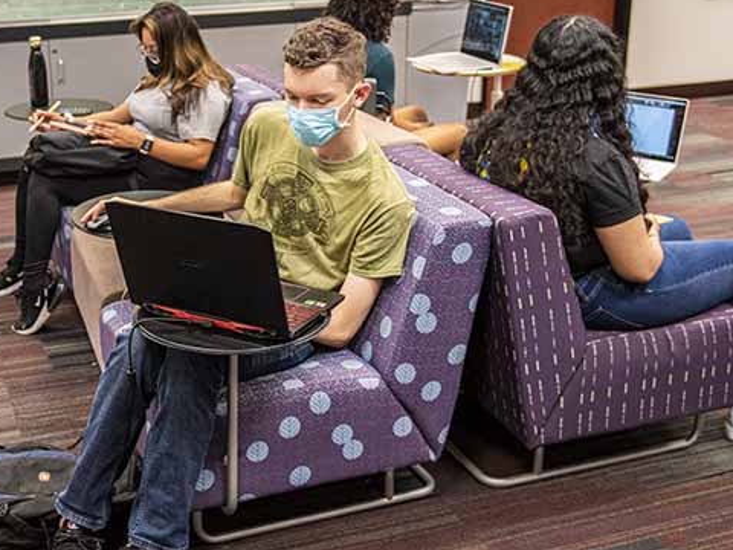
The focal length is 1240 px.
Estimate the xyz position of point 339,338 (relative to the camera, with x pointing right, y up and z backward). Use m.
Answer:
(-0.06, -0.15, -2.86)

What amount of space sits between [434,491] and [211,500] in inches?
25.4

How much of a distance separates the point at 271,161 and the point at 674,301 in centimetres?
108

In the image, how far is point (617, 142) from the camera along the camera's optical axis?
3.02 meters

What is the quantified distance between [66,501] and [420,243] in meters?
0.97

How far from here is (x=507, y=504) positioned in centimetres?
312

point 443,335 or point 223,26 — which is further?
point 223,26

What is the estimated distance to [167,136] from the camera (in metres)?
4.07

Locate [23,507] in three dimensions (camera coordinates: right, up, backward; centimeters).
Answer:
(-78, -53, -280)

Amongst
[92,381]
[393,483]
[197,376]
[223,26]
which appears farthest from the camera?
[223,26]

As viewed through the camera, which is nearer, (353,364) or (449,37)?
(353,364)

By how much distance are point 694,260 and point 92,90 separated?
3383 mm

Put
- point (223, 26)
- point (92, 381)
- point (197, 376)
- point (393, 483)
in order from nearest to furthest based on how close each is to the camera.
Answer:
point (197, 376)
point (393, 483)
point (92, 381)
point (223, 26)

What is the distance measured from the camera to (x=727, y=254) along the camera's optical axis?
3288 millimetres

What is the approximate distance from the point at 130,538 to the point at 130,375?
0.35m

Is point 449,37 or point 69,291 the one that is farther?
point 449,37

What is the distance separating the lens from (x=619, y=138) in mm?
3019

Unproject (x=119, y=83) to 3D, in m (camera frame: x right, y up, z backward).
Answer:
(-1.15, 0.90, -5.78)

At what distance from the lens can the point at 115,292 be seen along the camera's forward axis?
340 centimetres

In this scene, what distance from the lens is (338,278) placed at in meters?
2.90

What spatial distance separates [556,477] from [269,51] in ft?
11.2

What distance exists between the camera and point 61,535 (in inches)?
107

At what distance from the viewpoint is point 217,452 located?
9.01ft
